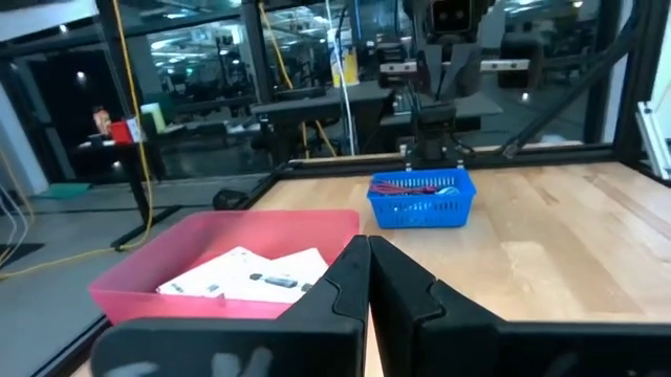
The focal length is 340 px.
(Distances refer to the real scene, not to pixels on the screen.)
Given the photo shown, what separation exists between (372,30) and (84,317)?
195.5 centimetres

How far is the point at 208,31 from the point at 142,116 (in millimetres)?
1527

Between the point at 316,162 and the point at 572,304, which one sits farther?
the point at 316,162

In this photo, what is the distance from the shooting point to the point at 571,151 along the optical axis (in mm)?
690

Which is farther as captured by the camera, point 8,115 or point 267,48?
point 8,115

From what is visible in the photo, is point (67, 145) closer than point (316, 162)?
No

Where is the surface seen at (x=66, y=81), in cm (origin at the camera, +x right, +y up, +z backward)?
(-280.5, 114.8, -346.4)

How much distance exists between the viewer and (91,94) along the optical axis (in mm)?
3471

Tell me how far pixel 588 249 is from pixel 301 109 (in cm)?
88.3

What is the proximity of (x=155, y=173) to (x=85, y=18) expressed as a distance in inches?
63.42

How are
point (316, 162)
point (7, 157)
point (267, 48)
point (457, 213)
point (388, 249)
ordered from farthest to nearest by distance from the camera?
point (7, 157) → point (267, 48) → point (316, 162) → point (457, 213) → point (388, 249)

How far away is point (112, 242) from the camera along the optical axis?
8.411ft

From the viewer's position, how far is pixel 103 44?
10.775ft

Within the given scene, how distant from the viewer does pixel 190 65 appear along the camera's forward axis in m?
3.346

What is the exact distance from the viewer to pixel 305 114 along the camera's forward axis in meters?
1.105

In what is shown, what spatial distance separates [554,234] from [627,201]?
0.164m

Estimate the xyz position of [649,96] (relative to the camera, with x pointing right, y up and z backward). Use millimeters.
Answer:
(557, 171, -602)

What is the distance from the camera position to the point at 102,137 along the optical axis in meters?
2.268

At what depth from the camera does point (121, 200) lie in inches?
137.32

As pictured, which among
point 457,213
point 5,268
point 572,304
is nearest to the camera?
point 572,304

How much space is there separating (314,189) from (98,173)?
159.73 inches

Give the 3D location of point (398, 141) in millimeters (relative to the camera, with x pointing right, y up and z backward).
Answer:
(191, 159, -1071)

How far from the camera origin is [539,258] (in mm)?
398
